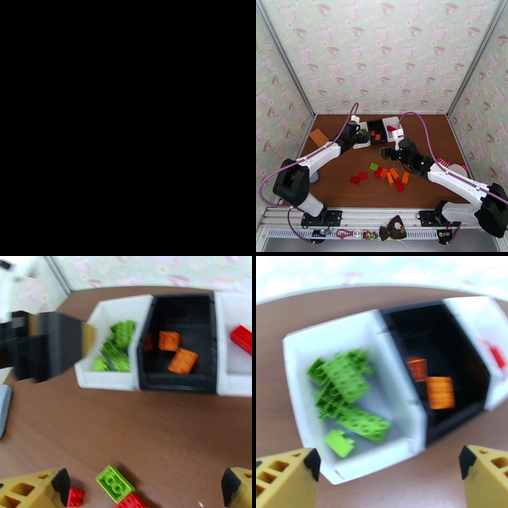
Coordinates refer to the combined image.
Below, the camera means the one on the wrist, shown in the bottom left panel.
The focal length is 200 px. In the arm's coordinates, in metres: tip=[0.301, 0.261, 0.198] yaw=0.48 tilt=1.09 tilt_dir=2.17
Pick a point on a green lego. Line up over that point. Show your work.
Green lego: pixel (114, 483)
Spot straight below the gripper: (183, 492)
Error right in the image ≈ -0.095 m
Error up in the image ≈ 0.014 m
Image right, in the arm's axes = (cos(yaw), sin(yaw)) = (cos(0.48), sin(0.48)) = (0.887, 0.462)
Image up, in the arm's axes = (-sin(yaw), cos(yaw)) = (-0.462, 0.887)
Move = error right · image right + error up · image up = -0.095 · (0.887, 0.462) + 0.014 · (-0.462, 0.887) = (-0.091, -0.031) m
Target = tip + move = (0.301, 0.261) + (-0.091, -0.031) = (0.210, 0.230) m
Length of the move = √((-0.091)² + (-0.031)²) = 0.096 m
Lined up to begin with (within 0.02 m)? 0.096 ≥ 0.02, so no
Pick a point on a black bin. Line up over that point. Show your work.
Black bin: pixel (176, 382)
Spot straight below the gripper: (183, 492)
Error right in the image ≈ 0.003 m
Error up in the image ≈ 0.154 m
Image right, in the arm's axes = (cos(yaw), sin(yaw)) = (cos(0.48), sin(0.48)) = (0.887, 0.462)
Image up, in the arm's axes = (-sin(yaw), cos(yaw)) = (-0.462, 0.887)
Move = error right · image right + error up · image up = 0.003 · (0.887, 0.462) + 0.154 · (-0.462, 0.887) = (-0.068, 0.138) m
Target = tip + move = (0.301, 0.261) + (-0.068, 0.138) = (0.233, 0.399) m
Length of the move = √((-0.068)² + 0.138²) = 0.154 m
Lined up to begin with (within 0.02 m)? 0.154 ≥ 0.02, so no
